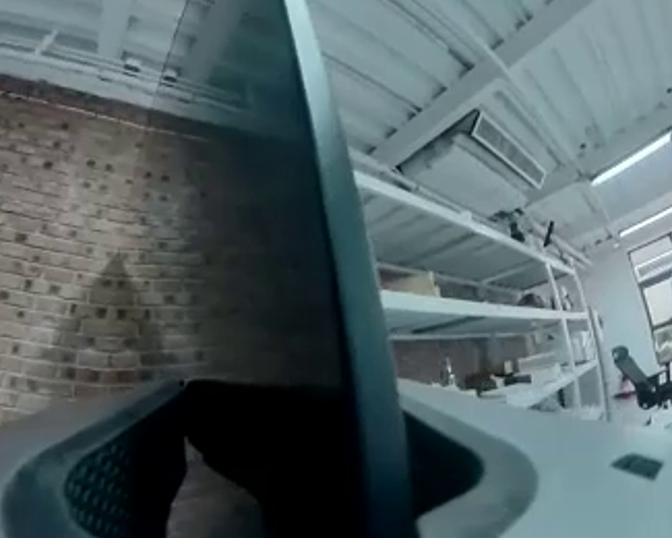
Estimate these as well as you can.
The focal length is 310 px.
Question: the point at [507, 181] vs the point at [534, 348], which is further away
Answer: the point at [534, 348]

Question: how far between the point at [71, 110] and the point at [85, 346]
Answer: 112 centimeters

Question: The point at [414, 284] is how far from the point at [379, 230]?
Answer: 29 centimeters

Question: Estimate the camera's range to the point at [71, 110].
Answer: 102 centimeters

